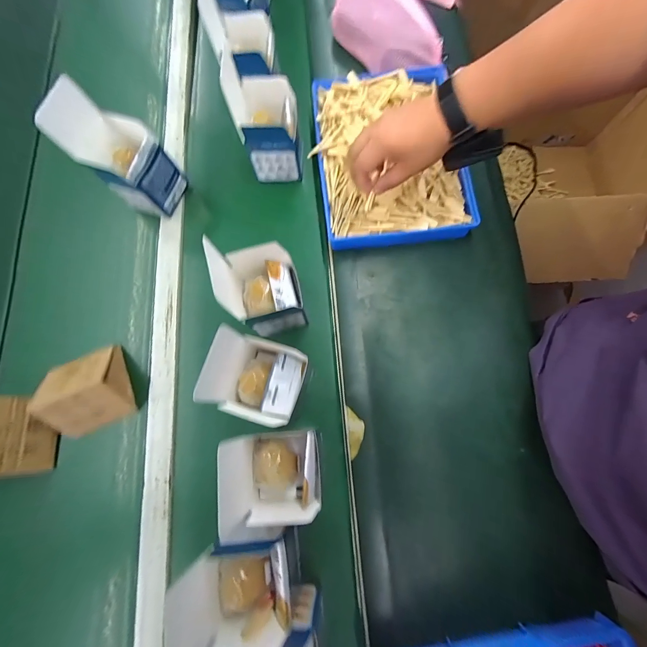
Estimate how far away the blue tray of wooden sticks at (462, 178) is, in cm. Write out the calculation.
Opposite edges: (404, 71), (425, 242)
True size ~ 28.8 cm
Size in the image = sqrt((425 - 404)**2 + (242 - 71)**2) = 172 px
Focal length ~ 320 px
Depth = focal length * true size / size in the image = 320 * 28.8 / 172 = 53.6 cm
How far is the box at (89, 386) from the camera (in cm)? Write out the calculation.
Opposite edges: (29, 415), (128, 372)
True size ~ 15.5 cm
Size in the image = sqrt((128 - 29)**2 + (415 - 372)**2) = 108 px
Depth = focal length * true size / size in the image = 320 * 15.5 / 108 = 45.9 cm
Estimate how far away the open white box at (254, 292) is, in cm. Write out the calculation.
Opposite edges: (203, 236), (306, 324)
True size ~ 18.6 cm
Size in the image = sqrt((306 - 203)**2 + (324 - 236)**2) = 135 px
Depth = focal length * true size / size in the image = 320 * 18.6 / 135 = 44.1 cm
